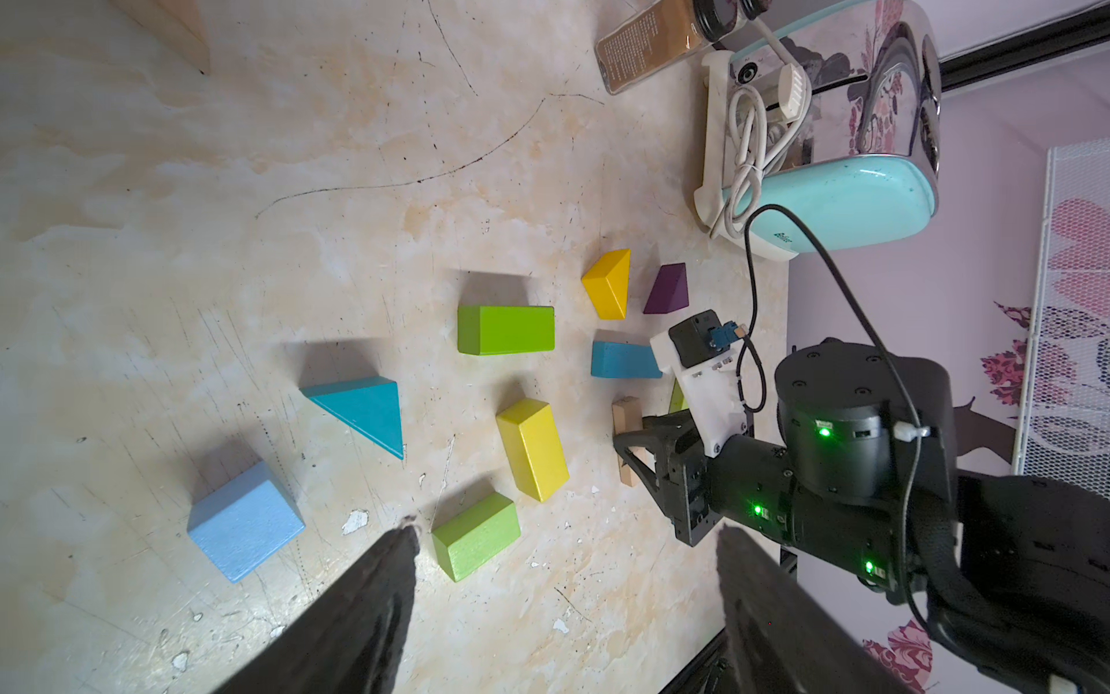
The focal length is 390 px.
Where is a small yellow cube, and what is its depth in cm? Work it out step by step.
Location: (526, 423)
Opposite edges: (508, 458), (560, 442)
Span in the image = √((560 - 508)² + (458 - 442)²) = 54 px
True span ≈ 3.8 cm
Depth = focal length · true span / span in the image = 390 · 3.8 / 54 = 27.4 cm
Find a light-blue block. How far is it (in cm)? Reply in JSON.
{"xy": [244, 521], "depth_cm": 16.3}
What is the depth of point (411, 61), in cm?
23.4
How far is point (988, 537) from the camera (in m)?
0.19
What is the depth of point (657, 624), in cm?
41.9
